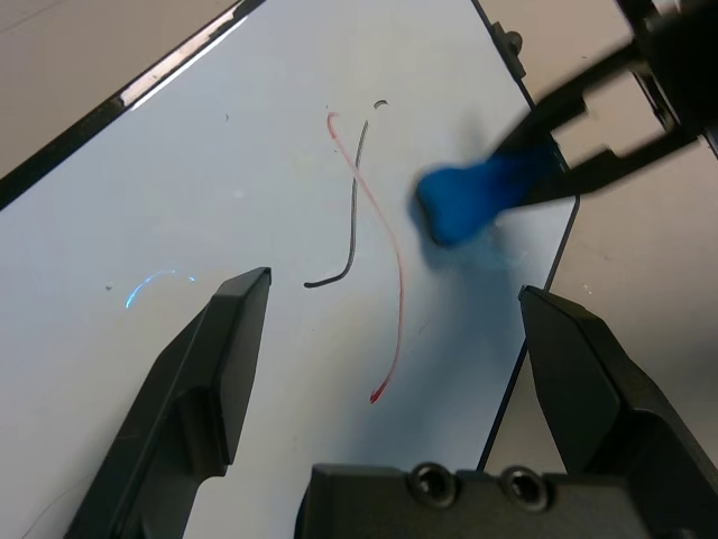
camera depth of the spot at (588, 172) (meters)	0.20
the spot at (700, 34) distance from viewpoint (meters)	0.16
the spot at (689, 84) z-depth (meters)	0.16
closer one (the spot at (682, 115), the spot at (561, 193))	spot at (682, 115)
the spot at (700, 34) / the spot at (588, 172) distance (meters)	0.06
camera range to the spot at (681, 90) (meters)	0.16
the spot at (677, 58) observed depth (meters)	0.16
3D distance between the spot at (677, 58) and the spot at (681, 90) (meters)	0.01
